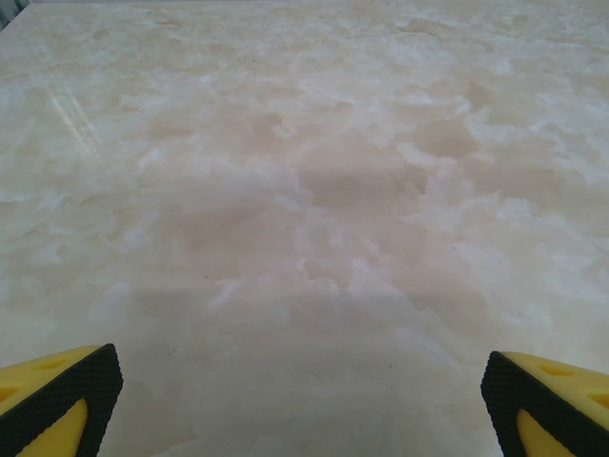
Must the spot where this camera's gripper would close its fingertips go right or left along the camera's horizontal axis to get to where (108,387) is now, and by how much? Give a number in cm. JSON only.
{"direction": "left", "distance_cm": 4.7}

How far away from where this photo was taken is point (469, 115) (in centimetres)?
24.0

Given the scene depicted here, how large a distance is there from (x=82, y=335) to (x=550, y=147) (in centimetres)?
26.7

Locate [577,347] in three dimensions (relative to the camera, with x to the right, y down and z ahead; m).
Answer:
(0.113, 0.047, 0.150)

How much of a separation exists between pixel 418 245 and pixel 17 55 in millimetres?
340

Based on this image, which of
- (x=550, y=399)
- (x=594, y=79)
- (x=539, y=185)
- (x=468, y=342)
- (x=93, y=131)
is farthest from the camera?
(x=594, y=79)

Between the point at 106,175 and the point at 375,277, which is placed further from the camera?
the point at 106,175

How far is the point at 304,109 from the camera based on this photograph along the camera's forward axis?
247 mm

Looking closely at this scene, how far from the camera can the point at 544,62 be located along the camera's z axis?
27.6cm

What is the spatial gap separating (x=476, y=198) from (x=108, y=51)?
297 mm

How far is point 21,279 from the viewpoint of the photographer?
17.4 cm

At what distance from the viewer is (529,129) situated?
230 millimetres

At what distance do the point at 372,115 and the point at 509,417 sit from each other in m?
0.196

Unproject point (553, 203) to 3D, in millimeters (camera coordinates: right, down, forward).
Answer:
(134, -15, 195)

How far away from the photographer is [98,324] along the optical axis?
0.160m

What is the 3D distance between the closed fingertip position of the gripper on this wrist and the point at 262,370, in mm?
59

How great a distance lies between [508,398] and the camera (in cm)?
8.5

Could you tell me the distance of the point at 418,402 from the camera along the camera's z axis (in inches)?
5.47

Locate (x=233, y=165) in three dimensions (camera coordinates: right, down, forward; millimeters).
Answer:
(-37, -39, 217)

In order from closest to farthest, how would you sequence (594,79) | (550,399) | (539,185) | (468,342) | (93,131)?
(550,399) → (468,342) → (539,185) → (93,131) → (594,79)

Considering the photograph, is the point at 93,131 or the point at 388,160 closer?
the point at 388,160

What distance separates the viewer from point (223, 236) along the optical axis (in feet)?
0.613

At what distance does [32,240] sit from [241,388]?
0.439 ft

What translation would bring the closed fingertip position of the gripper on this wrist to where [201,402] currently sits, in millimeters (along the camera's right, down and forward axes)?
(-37, 30, 47)

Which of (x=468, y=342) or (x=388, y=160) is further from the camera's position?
(x=388, y=160)

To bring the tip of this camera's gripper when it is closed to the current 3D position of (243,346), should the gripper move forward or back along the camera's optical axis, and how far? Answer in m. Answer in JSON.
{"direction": "forward", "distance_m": 0.060}
